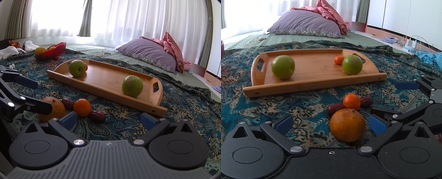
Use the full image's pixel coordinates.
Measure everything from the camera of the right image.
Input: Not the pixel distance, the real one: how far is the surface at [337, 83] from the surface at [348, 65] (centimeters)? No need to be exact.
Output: 7 cm
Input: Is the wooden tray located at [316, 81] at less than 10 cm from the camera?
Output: no
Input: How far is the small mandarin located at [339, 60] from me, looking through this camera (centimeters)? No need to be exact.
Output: 37 cm
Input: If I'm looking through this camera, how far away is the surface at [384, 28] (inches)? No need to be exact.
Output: 51 in
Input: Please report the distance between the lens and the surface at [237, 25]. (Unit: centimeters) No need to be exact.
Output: 109 cm
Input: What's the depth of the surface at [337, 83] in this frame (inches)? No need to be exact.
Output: 11 in
